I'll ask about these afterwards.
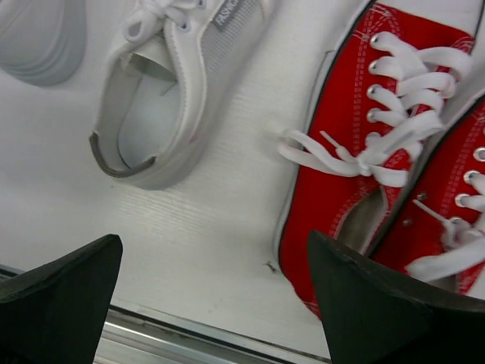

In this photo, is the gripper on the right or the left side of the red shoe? left
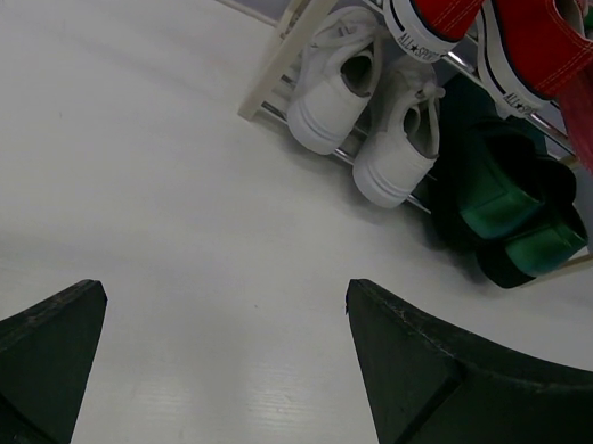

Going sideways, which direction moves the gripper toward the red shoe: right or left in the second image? right
